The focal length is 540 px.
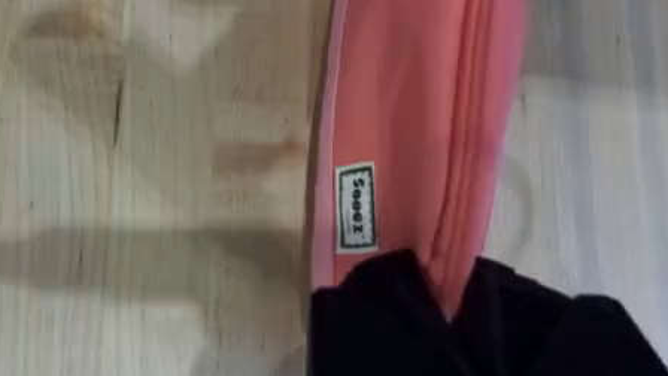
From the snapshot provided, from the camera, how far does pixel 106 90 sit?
25.2cm

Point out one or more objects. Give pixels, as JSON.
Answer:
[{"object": "pink fabric", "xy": [424, 100]}]

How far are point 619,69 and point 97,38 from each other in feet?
0.935

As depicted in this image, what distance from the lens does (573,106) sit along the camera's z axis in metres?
0.316

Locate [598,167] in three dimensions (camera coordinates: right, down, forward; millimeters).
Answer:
(145, -11, 311)

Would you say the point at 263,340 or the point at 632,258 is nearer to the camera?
the point at 263,340

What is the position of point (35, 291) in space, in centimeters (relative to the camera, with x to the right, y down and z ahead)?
(-13.0, 4.5, 22.6)

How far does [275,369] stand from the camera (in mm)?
245

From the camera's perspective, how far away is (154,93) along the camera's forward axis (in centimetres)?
25.7

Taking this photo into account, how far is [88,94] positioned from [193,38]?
5.7 cm

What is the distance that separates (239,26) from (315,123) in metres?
0.062

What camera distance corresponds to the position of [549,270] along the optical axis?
29.1 cm

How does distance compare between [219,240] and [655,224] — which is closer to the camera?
[219,240]

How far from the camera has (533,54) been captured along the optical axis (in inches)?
12.44

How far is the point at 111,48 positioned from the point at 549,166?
234 millimetres

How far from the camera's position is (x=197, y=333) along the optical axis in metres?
0.239

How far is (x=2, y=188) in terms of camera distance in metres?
0.231
